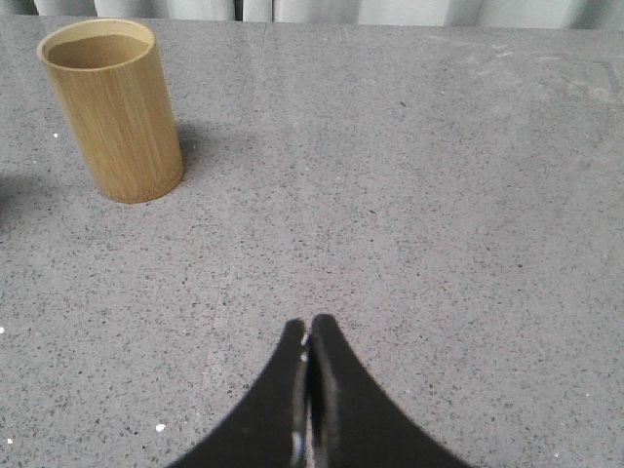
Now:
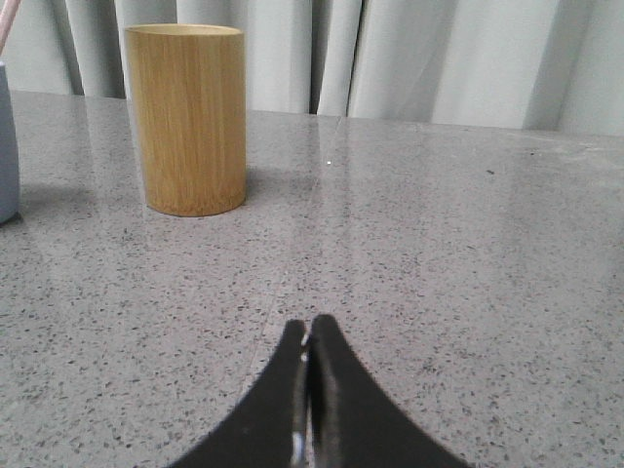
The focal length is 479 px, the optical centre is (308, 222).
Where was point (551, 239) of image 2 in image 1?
[437, 192]
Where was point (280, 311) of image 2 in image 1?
[224, 303]
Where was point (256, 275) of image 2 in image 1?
[203, 267]
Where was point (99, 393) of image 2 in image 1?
[107, 396]
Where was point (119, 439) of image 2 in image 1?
[129, 429]
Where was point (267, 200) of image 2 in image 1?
[204, 170]
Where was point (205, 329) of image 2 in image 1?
[170, 328]
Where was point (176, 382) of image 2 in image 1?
[157, 379]
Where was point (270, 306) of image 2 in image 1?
[216, 299]
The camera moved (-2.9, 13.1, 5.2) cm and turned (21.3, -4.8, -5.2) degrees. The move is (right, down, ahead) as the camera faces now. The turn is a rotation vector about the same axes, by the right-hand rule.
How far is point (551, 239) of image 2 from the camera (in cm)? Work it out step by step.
Match in image 1: (437, 192)
Lens distortion: small
With the camera's turn undone = (437, 192) rotated by (-21.3, 4.8, 5.2) degrees = (484, 392)
Disparity in y = 392 - 239 = 153 px
Pixels from centre = 392 - 222 = 170 px
Depth = (focal length · move down - pixels from centre · move ahead) / disparity = (479 · 13.1 - 170 · 5.2) / 153 = (6274.9 - 884) / 153 = 5390.9 / 153 = 35.2 cm
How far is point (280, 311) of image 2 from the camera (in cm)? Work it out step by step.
Match in image 1: (224, 303)
Lens distortion: small
With the camera's turn undone = (224, 303) rotated by (-21.3, 4.8, 5.2) degrees = (239, 498)
Disparity in y = 498 - 311 = 187 px
Pixels from centre = 498 - 222 = 276 px
Depth = (focal length · move down - pixels from centre · move ahead) / disparity = (479 · 13.1 - 276 · 5.2) / 187 = (6274.9 - 1435.2) / 187 = 4839.7 / 187 = 25.9 cm
